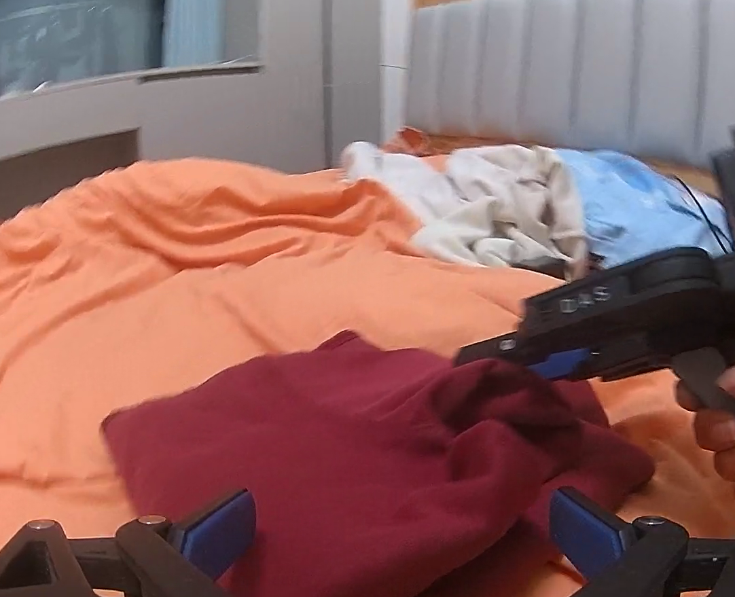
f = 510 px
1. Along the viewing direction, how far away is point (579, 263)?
655 mm.
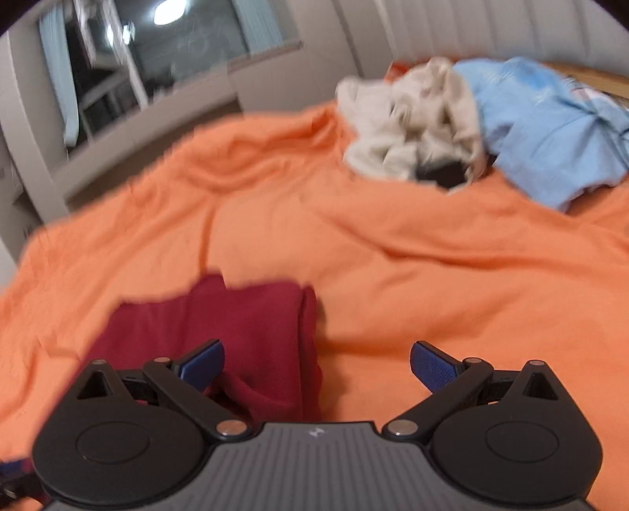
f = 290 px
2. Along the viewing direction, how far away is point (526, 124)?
261 mm.
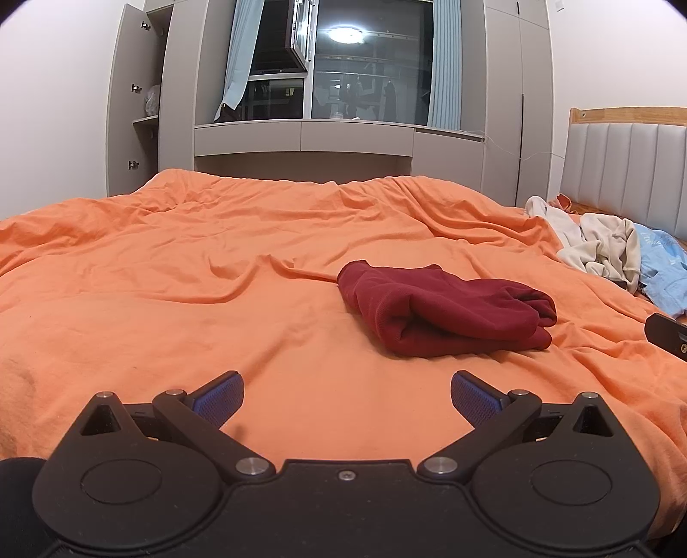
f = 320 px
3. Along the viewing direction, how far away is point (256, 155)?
1890 mm.
